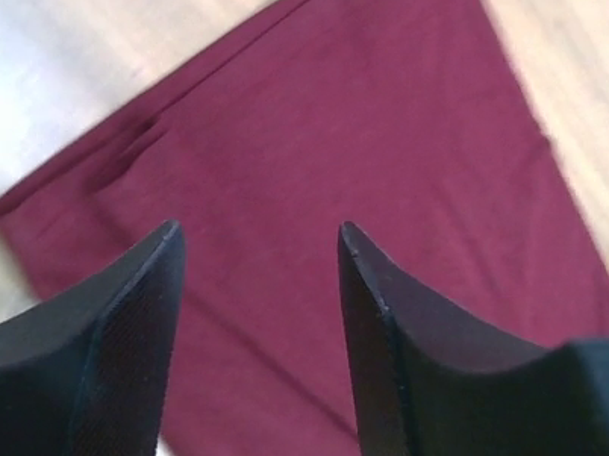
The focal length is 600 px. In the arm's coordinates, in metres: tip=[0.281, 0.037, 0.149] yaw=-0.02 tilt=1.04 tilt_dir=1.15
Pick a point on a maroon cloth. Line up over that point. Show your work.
Maroon cloth: at (364, 100)
Spot straight below the gripper: (101, 215)
Error right in the picture ≈ 0.151 m
Error up in the picture ≈ 0.062 m
Picture right, in the arm's axes = (cos(yaw), sin(yaw)) = (cos(-0.02), sin(-0.02)) = (1.000, -0.020)
Picture up, in the arm's axes = (-sin(yaw), cos(yaw)) = (0.020, 1.000)
Move = error right × picture right + error up × picture up = 0.151 × (1.000, -0.020) + 0.062 × (0.020, 1.000) = (0.152, 0.059) m
Goal = tip + move = (0.281, 0.037) + (0.152, 0.059) = (0.433, 0.096) m
Length of the move = √(0.152² + 0.059²) = 0.163 m
Lined up already (within 0.02 m)? 0.163 ≥ 0.02, so no
